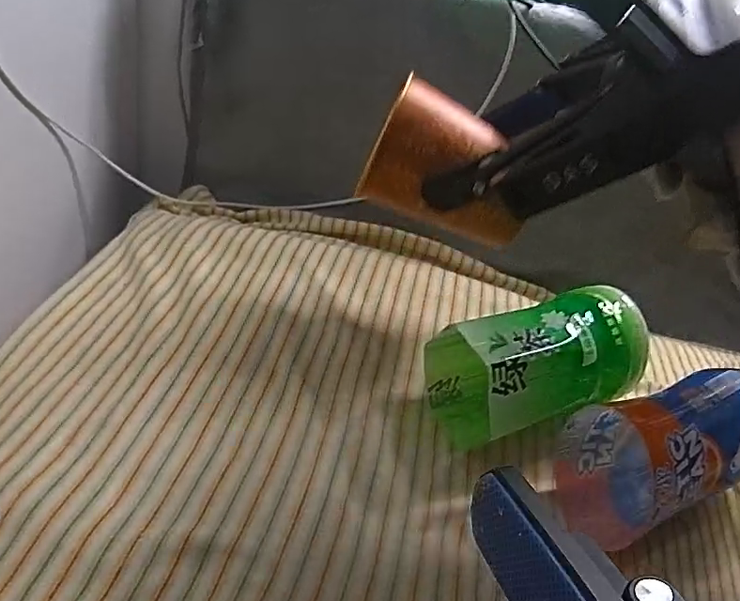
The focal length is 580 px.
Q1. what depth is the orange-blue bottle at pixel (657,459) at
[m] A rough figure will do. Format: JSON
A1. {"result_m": 0.21}

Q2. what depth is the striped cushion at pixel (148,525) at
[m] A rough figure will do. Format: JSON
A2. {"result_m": 0.20}

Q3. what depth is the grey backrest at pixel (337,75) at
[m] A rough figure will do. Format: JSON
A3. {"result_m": 0.40}

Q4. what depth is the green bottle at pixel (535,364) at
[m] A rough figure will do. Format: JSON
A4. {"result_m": 0.26}

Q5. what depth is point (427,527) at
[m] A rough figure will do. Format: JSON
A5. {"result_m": 0.23}

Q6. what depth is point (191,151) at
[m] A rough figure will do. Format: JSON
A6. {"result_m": 0.44}

